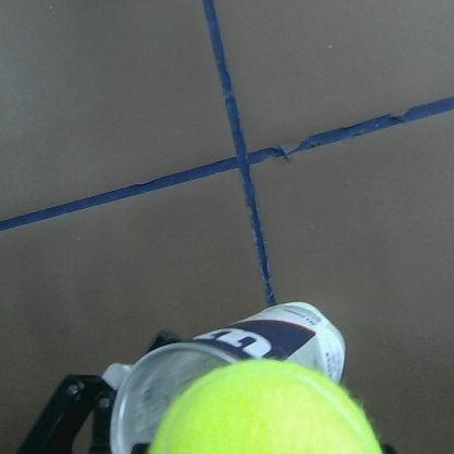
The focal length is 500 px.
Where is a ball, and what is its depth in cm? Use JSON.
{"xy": [255, 407], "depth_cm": 15.3}
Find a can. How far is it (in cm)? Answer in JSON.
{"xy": [290, 332], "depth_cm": 29.4}
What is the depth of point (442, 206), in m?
0.376
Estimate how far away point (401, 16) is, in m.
0.399
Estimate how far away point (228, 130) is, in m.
0.445
